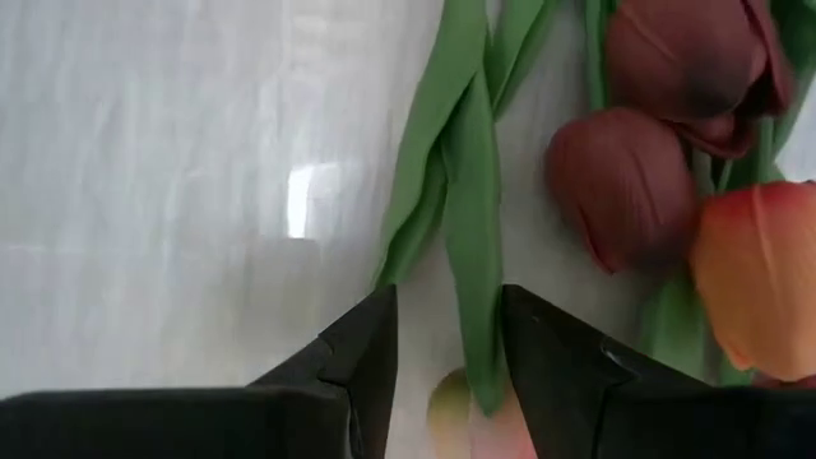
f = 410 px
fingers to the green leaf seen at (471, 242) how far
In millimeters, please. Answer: My estimate: 19 millimeters.
